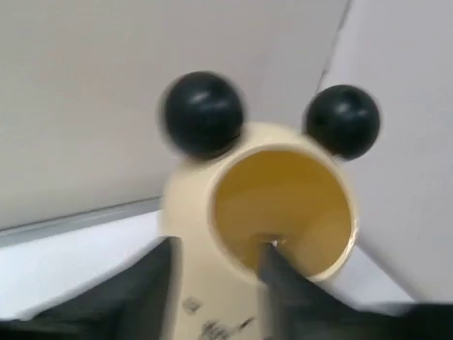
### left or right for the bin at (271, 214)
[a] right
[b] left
[a]

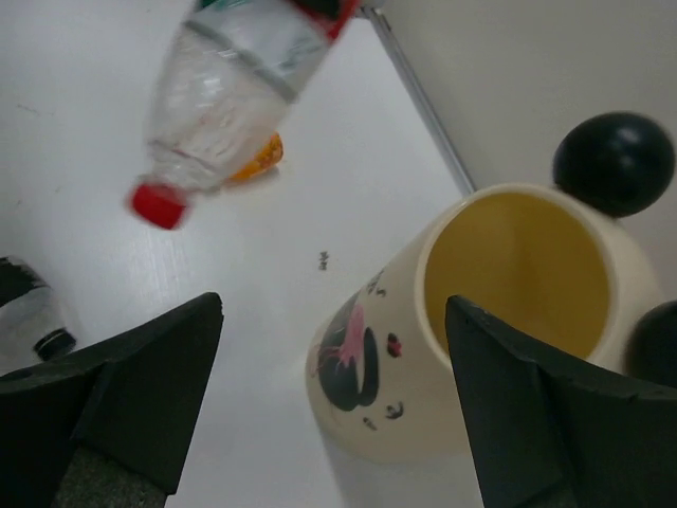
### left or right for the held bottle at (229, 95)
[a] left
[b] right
[a]

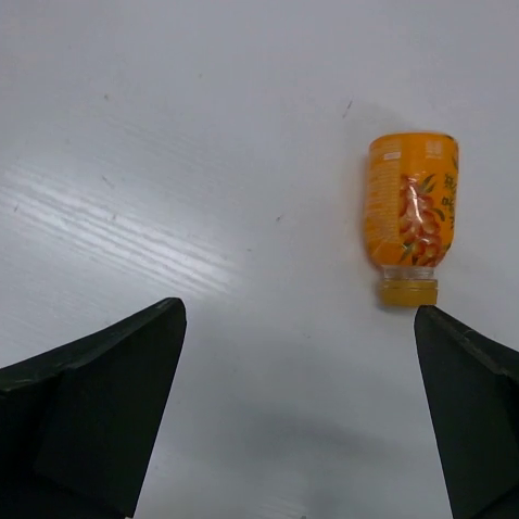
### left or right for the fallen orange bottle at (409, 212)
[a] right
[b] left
[a]

